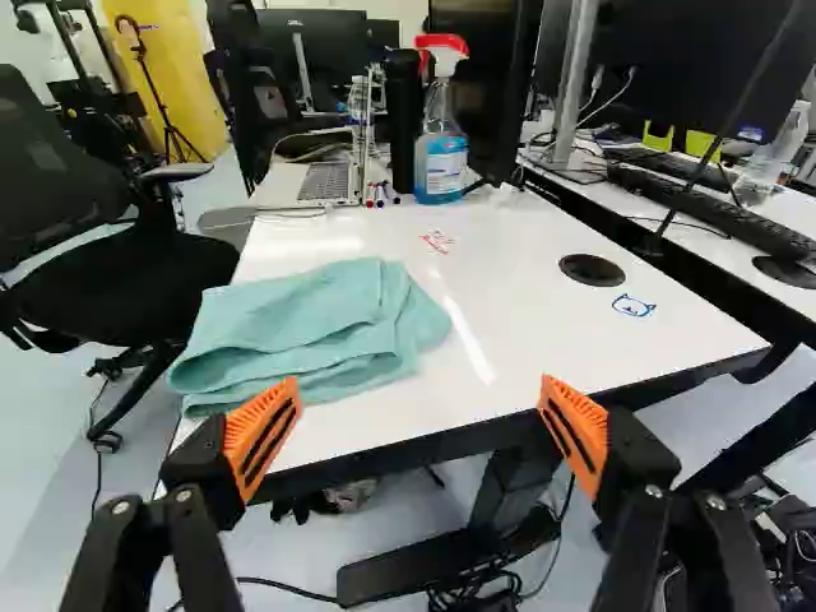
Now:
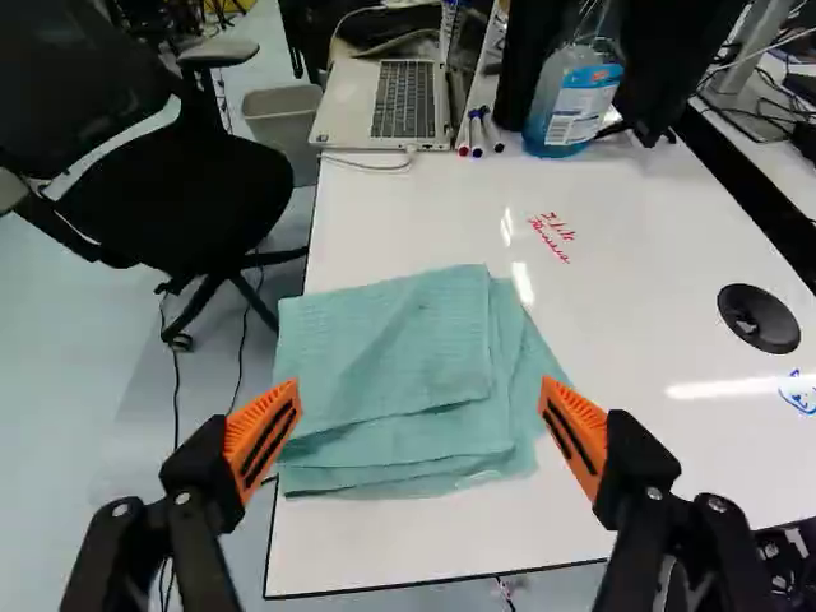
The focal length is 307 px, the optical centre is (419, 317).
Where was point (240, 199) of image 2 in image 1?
[186, 276]
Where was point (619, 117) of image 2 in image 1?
[478, 177]
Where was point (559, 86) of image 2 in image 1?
[426, 154]
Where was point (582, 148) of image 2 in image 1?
[457, 197]
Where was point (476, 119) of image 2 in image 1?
[379, 187]
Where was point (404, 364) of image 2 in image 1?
[309, 314]
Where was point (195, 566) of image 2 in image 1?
on the gripper
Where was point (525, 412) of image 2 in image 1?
[411, 336]
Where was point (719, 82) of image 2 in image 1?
[551, 156]
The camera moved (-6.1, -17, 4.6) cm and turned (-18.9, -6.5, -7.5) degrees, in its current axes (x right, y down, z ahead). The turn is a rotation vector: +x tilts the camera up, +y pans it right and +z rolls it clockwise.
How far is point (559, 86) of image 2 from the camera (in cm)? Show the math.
Same point in image 1: (426, 154)
Lens distortion: small
With the camera's turn undone = (426, 154) rotated by (18.9, 6.5, 7.5) degrees = (505, -9)
Parallax in y = -9 − 86 = -95 px
Pixels from centre = -9 − 317 = -326 px
Depth = (focal length × move down − pixels from centre × move ahead) / parallax = (307 × (-17) − (-326) × 4.6) / (-95) = (-5219 − (-1499.6)) / (-95) = -3719.4 / (-95) = 39.2 cm
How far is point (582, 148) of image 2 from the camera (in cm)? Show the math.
Same point in image 1: (457, 197)
Lens distortion: small
With the camera's turn undone = (457, 197) rotated by (18.9, 6.5, 7.5) degrees = (533, 62)
Parallax in y = 62 − 148 = -86 px
Pixels from centre = 62 − 317 = -255 px
Depth = (focal length × move down − pixels from centre × move ahead) / parallax = (307 × (-17) − (-255) × 4.6) / (-86) = (-5219 − (-1173)) / (-86) = -4046 / (-86) = 47.0 cm
